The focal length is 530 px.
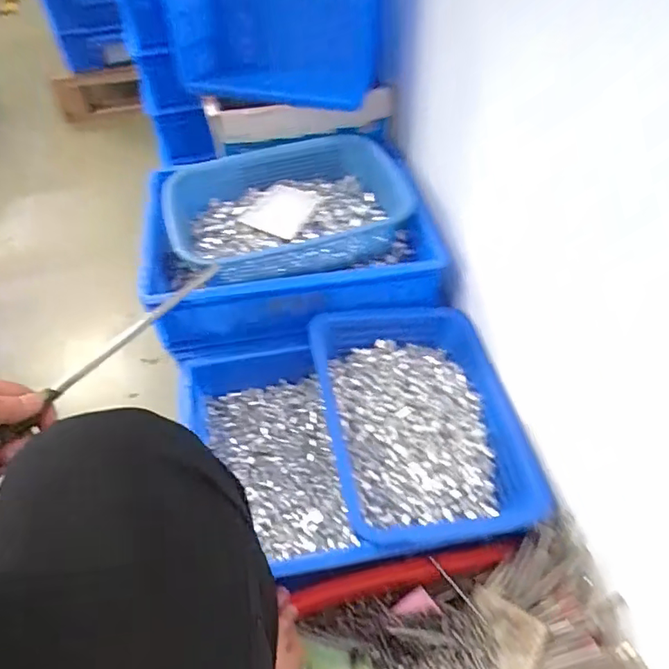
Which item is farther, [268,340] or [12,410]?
[268,340]

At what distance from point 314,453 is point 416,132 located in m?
0.585

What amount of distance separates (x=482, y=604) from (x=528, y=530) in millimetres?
99

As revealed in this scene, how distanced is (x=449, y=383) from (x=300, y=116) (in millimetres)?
479

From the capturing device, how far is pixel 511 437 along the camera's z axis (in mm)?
671

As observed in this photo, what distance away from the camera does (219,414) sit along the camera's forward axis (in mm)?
783

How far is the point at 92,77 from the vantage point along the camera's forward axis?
61.16 inches

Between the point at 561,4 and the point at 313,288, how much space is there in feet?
1.912

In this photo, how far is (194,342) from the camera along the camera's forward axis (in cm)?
74.1

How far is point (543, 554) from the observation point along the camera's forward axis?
608 millimetres

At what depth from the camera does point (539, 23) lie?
0.850m

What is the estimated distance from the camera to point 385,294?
724 mm

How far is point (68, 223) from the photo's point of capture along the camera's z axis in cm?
145.4

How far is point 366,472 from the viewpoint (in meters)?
0.652

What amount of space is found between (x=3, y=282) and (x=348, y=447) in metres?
0.882

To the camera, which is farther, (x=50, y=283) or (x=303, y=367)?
(x=50, y=283)

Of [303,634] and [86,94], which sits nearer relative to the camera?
[303,634]

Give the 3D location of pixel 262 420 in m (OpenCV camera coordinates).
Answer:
(-0.105, 0.126, 0.773)

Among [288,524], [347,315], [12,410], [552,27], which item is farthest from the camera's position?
[552,27]

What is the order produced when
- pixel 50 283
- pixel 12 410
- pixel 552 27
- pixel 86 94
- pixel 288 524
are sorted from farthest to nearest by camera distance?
pixel 86 94
pixel 50 283
pixel 552 27
pixel 288 524
pixel 12 410

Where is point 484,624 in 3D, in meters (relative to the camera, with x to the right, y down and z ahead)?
(0.168, 0.324, 0.591)

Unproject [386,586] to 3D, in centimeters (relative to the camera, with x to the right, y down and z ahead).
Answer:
(6.3, 30.3, 63.6)

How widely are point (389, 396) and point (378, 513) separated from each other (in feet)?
0.525
